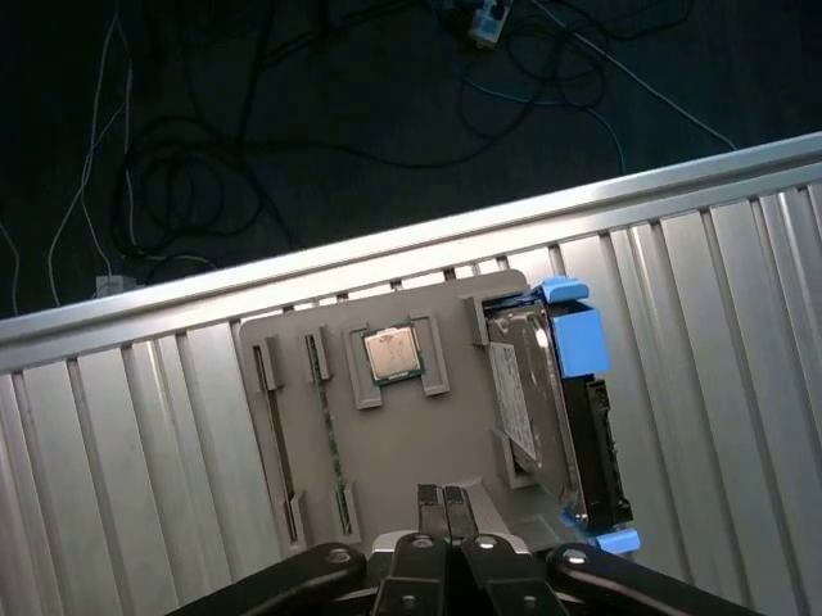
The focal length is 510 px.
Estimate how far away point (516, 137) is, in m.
1.223
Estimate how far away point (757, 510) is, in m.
0.371
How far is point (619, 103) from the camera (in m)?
1.231
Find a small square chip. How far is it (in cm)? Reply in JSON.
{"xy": [392, 347], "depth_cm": 34.9}
